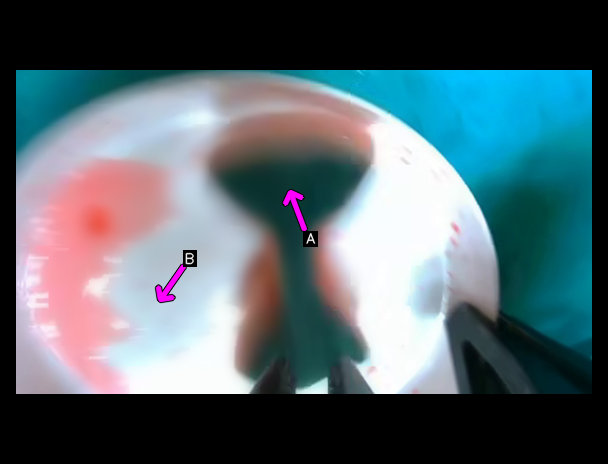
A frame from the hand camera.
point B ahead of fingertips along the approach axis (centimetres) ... 5.9
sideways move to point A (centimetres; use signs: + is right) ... -0.7
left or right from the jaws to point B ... left
